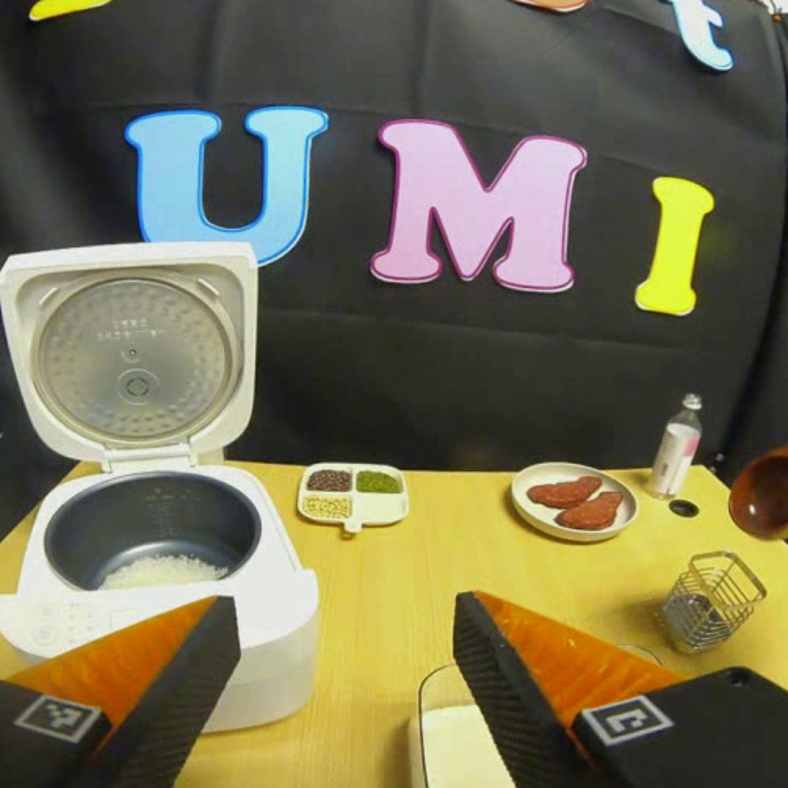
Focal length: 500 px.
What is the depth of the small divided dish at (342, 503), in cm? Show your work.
Actual span ≈ 16.1 cm
Edges: (298, 496), (408, 501)
Span in the image = √((408 - 298)² + (501 - 496)²) = 110 px
Depth = focal length × actual span / span in the image = 500 × 16.1 / 110 = 73.2 cm
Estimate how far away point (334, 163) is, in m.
0.71
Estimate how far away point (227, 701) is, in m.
0.28
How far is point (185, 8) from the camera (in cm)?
58.5
